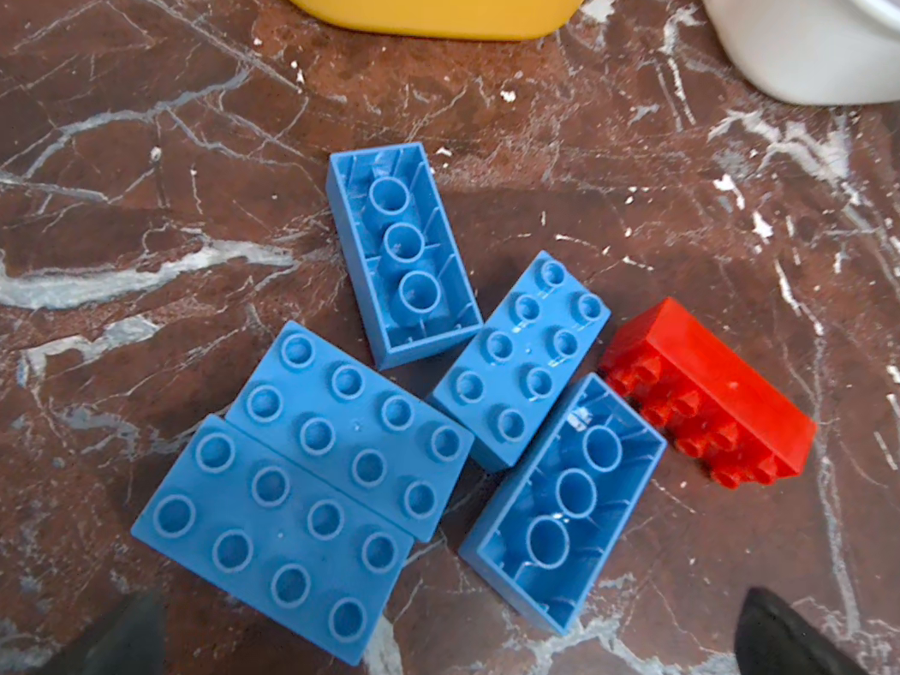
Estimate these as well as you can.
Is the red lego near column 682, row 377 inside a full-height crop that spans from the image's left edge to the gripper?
No

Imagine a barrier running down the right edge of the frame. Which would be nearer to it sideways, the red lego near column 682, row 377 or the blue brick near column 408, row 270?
The red lego

